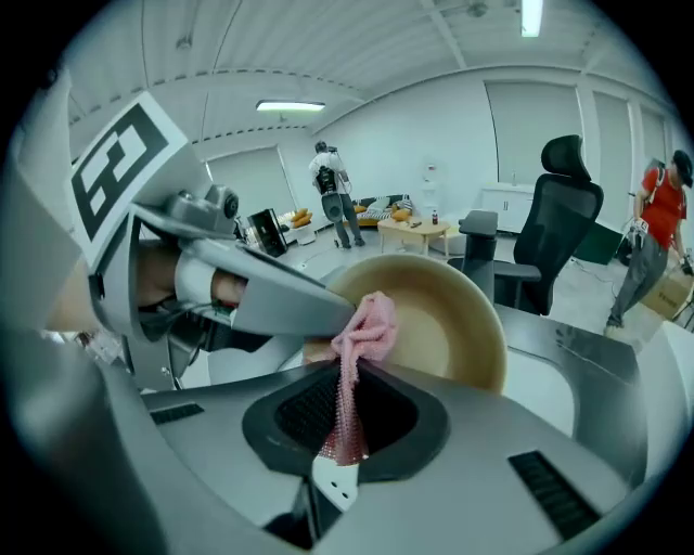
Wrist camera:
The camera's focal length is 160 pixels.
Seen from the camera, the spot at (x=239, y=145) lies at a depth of 2.49 m.
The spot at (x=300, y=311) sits 0.08 m from the camera.
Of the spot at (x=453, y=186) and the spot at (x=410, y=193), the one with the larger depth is the spot at (x=410, y=193).
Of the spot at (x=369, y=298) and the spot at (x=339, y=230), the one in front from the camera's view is the spot at (x=369, y=298).
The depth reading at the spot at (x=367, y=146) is 2.84 m.
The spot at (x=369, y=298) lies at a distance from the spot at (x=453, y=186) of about 3.23 m.
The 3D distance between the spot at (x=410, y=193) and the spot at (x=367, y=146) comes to 1.34 m.
